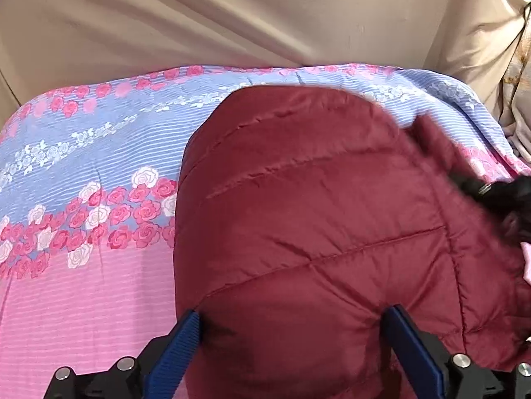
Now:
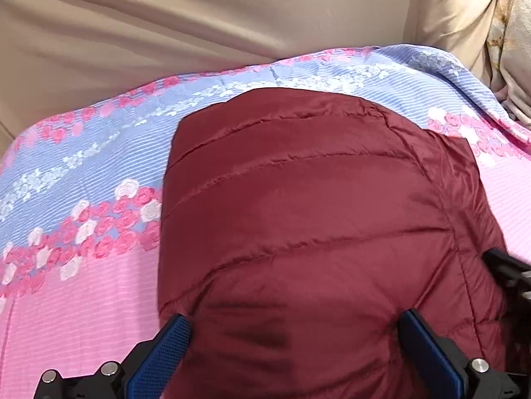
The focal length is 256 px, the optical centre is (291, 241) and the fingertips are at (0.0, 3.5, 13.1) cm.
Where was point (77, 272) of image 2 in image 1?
[89, 260]
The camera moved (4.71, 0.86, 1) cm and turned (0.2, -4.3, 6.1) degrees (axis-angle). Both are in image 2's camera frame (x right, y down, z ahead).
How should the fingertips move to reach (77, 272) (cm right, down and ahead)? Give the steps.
Match in image 1: (89, 260)
Lens distortion: too large to triangulate
Depth by eye ≈ 21.3 cm
Right of the camera ≈ -24.2 cm
Down from the camera ≈ 3.4 cm
From the fingertips = (right, down, depth) − fingertips = (-24.2, 3.4, 21.3) − (0.0, 3.5, 13.1) = (-24.2, -0.1, 8.2) cm
Between the fingers? no
